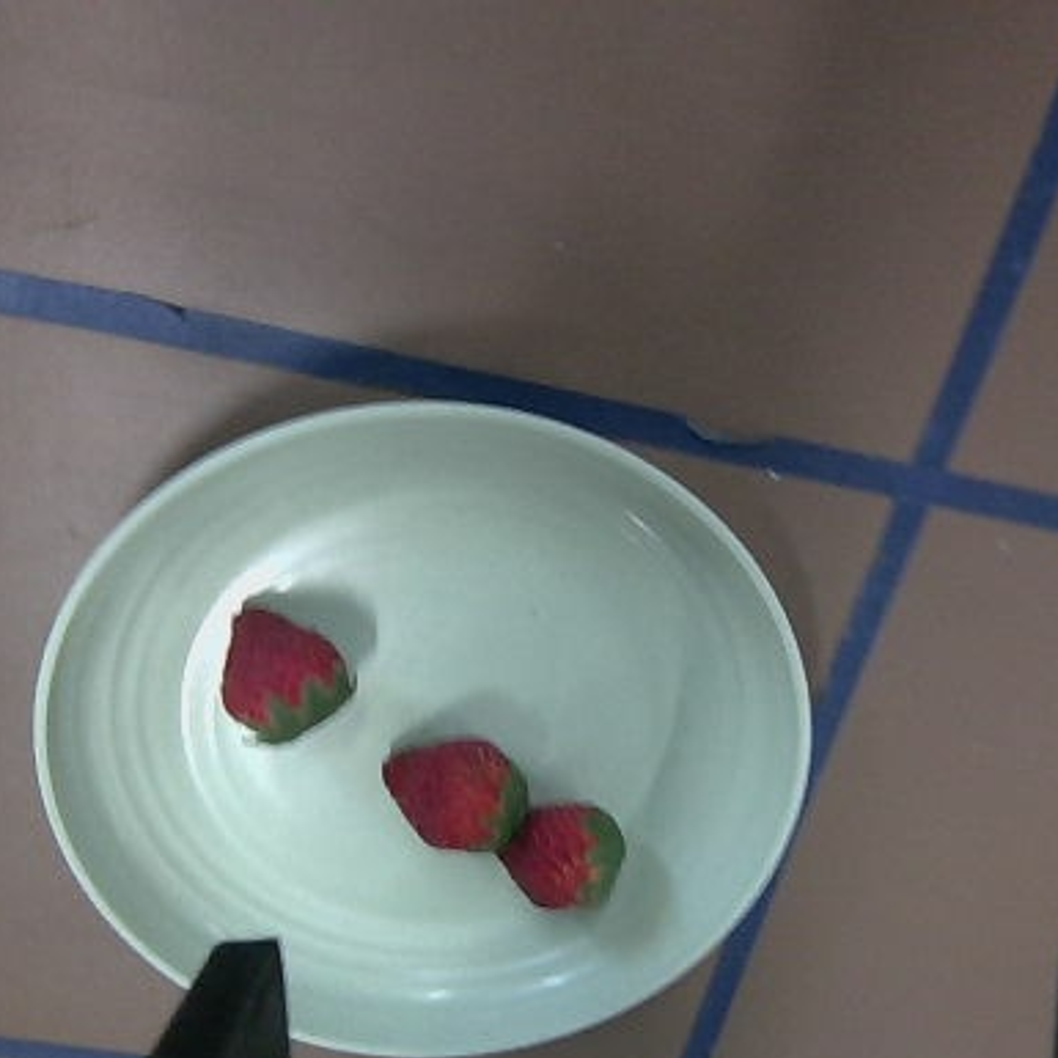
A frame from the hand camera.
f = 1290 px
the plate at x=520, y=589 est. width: 20 centimeters
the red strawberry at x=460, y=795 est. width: 3 centimeters
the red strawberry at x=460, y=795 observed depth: 33 centimeters
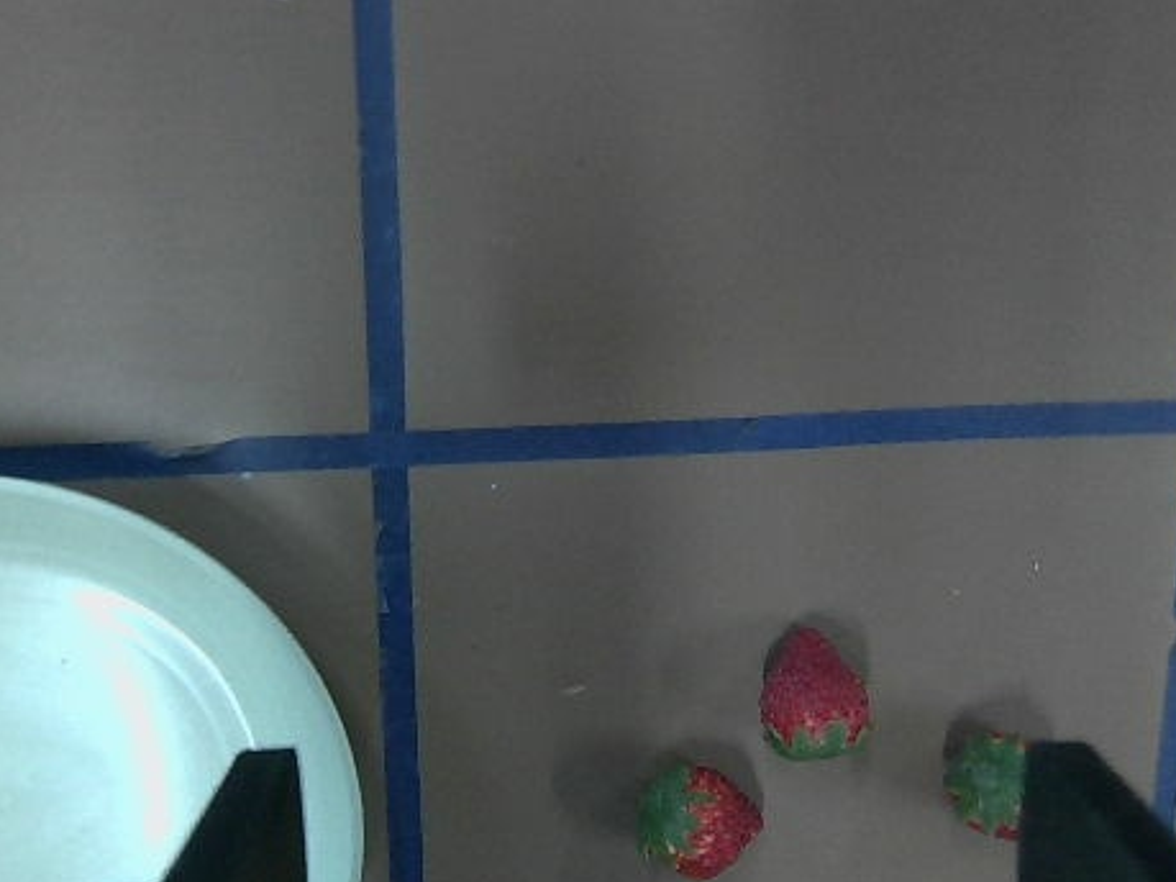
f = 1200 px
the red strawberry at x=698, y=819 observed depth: 31 centimeters
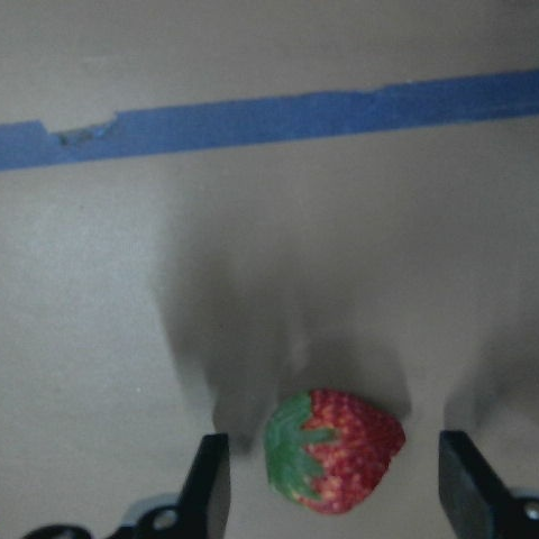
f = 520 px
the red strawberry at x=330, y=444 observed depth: 13 centimeters
